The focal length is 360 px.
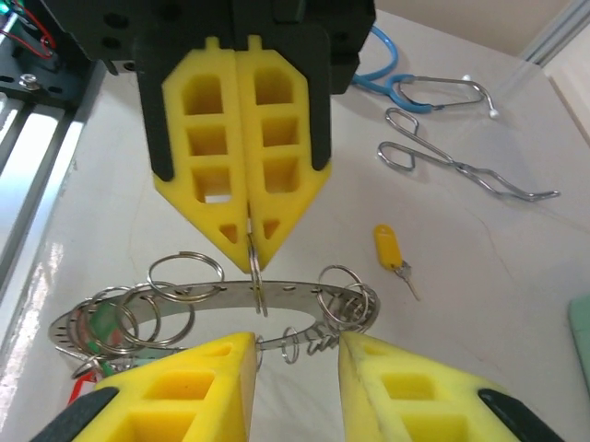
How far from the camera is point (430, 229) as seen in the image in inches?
14.54

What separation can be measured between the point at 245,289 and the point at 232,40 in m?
0.072

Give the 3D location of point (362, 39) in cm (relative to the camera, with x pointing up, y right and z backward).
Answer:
(6.8, 2.6, -13.4)

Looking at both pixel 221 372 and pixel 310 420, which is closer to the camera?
pixel 221 372

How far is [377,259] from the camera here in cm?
32.8

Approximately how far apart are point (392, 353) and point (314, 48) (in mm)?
81

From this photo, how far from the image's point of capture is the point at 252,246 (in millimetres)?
107

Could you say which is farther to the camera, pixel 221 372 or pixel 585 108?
pixel 585 108

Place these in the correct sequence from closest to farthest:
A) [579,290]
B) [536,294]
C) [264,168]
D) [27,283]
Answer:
1. [264,168]
2. [27,283]
3. [536,294]
4. [579,290]

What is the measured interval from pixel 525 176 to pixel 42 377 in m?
0.551

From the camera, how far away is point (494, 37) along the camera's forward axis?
2.283 ft

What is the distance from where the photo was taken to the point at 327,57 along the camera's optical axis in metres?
0.100

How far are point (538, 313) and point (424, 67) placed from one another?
373 mm

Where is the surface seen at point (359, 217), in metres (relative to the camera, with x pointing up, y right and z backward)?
(0.003, 0.064, -0.346)

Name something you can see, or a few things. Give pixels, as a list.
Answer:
- keyring (191,298)
- green-headed key (106,369)

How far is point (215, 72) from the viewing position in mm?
95

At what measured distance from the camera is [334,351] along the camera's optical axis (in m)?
0.271

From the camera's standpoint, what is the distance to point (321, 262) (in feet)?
1.007
